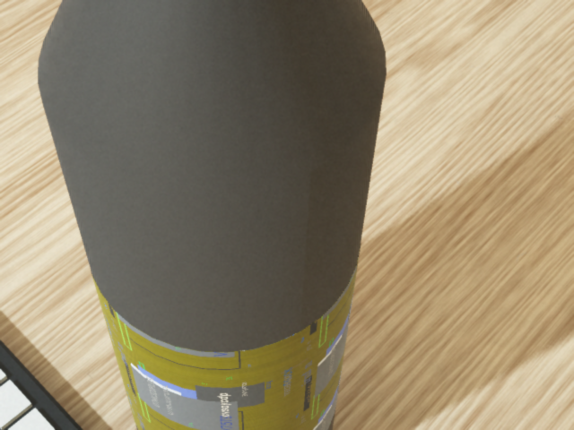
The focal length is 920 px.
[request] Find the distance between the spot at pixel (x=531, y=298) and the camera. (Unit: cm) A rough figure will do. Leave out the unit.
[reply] 46
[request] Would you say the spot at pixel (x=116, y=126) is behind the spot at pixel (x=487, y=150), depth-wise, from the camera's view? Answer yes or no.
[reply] no
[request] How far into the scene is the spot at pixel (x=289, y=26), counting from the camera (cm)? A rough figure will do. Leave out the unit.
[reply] 20
